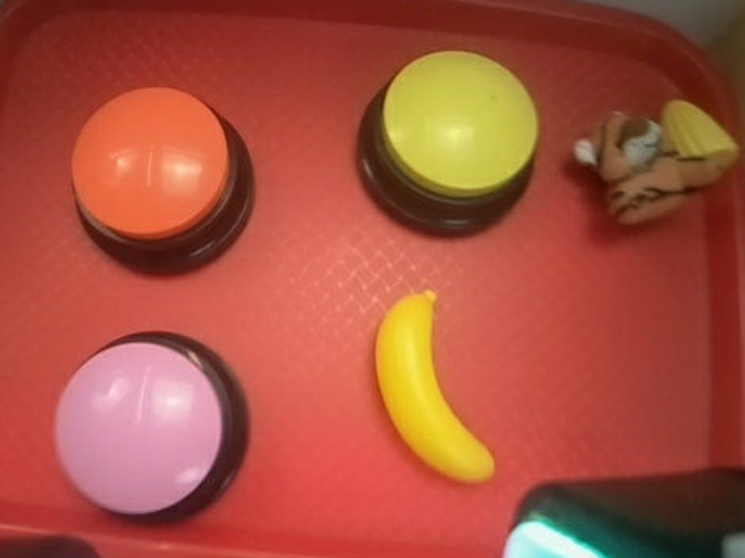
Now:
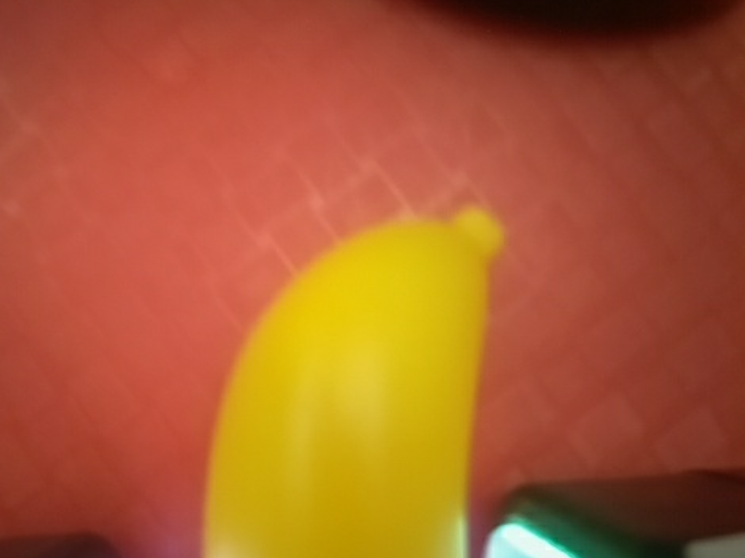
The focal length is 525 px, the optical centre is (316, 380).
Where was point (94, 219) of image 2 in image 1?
[327, 296]
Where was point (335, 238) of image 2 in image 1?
[392, 298]
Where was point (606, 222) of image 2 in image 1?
[464, 289]
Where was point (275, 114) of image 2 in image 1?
[373, 265]
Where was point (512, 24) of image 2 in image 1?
[437, 234]
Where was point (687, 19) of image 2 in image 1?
[489, 225]
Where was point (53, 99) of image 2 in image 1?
[310, 262]
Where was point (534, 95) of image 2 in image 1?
[443, 255]
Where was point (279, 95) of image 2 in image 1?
[374, 259]
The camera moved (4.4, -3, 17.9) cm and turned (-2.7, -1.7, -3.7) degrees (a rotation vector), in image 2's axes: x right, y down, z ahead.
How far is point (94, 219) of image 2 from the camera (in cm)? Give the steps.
Same point in image 1: (327, 296)
Lens distortion: small
With the camera's turn undone = (327, 296) rotated by (2.7, 1.7, 3.7) degrees = (349, 272)
Shift in x = 349 - 94 = 255 px
Pixels from centre = 349 - 316 = 33 px
Depth = (focal length * move right - pixels from centre * move ahead) / shift = (525 * 4.4 - 33 * 17.9) / 255 = (2310 - 590.7) / 255 = 1719.3 / 255 = 6.7 cm
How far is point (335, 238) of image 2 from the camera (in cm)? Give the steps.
Same point in image 1: (392, 298)
Lens distortion: small
With the camera's turn undone = (392, 298) rotated by (2.7, 1.7, 3.7) degrees = (415, 278)
Shift in x = 415 - 335 = 80 px
Pixels from centre = 415 - 316 = 99 px
Depth = (focal length * move right - pixels from centre * move ahead) / shift = (525 * 4.4 - 99 * 17.9) / 80 = (2310 - 1772.1) / 80 = 537.9 / 80 = 6.7 cm
